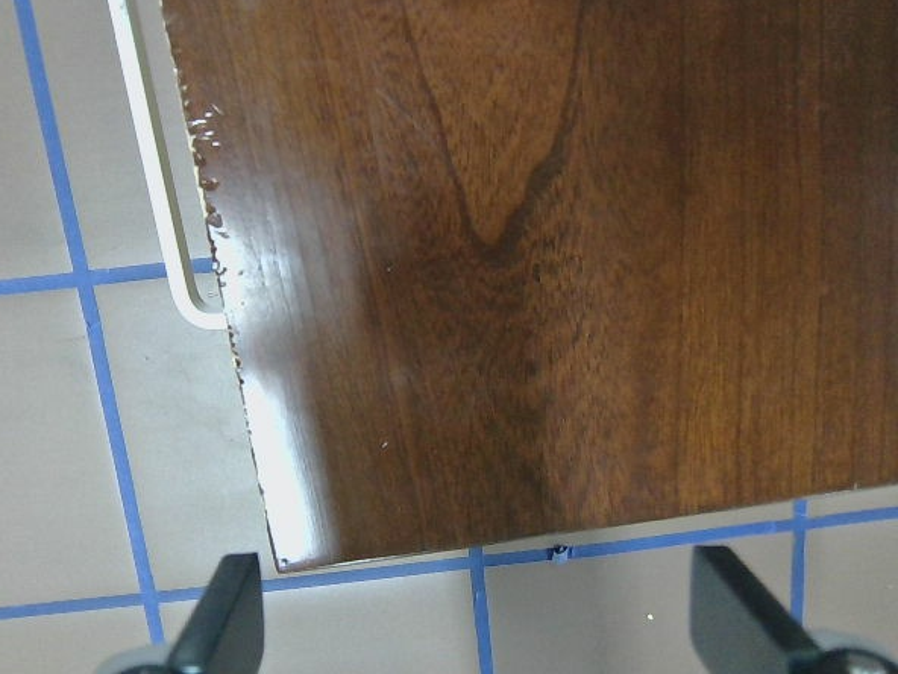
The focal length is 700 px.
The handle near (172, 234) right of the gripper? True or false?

false

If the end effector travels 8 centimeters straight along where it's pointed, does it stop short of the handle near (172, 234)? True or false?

true

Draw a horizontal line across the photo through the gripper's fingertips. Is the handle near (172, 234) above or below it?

above

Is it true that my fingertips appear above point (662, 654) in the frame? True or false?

true

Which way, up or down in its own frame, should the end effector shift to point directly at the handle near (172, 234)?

up

